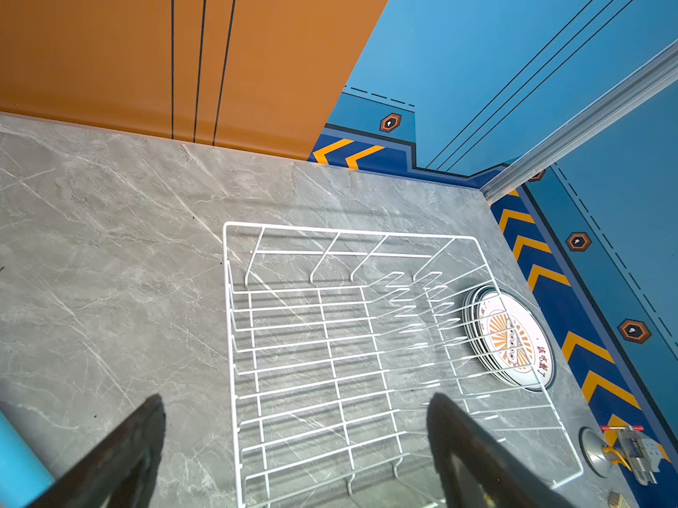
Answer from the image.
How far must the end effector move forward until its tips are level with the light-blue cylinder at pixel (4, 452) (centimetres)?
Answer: 9.3cm
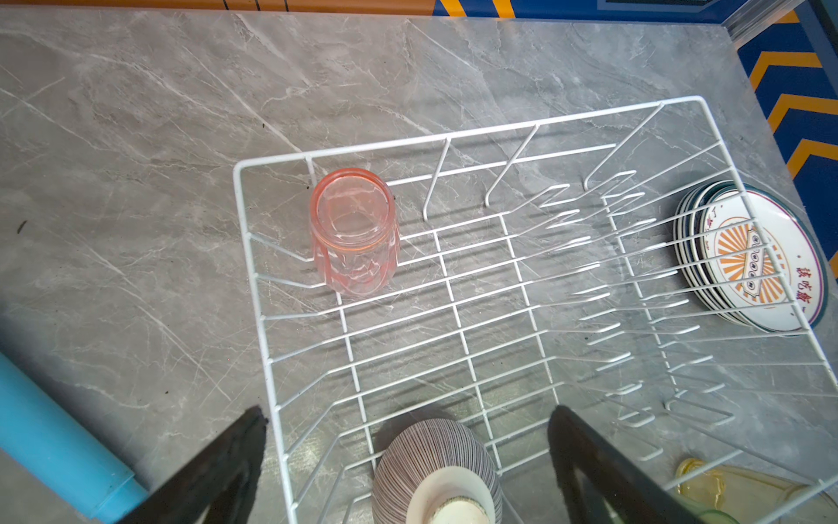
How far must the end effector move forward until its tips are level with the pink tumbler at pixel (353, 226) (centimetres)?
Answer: 13.4cm
